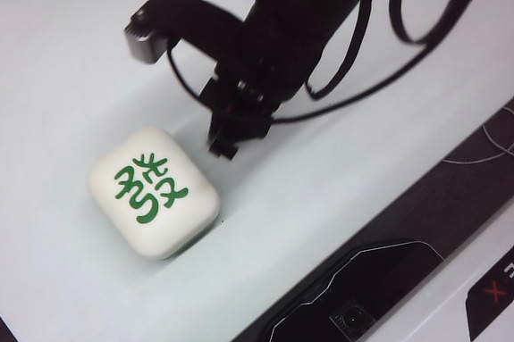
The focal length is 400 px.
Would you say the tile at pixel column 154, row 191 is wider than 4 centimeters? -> Yes
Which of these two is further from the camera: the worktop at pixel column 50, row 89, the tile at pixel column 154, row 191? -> worktop
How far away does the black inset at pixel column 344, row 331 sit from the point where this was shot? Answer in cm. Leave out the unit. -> 91.0
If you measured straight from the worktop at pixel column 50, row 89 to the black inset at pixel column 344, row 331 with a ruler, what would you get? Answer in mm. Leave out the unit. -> 758
